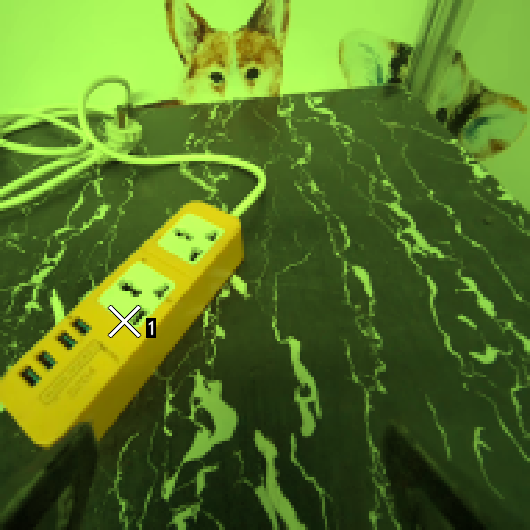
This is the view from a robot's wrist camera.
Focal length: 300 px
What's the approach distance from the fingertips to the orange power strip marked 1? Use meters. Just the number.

0.070

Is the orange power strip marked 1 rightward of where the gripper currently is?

No

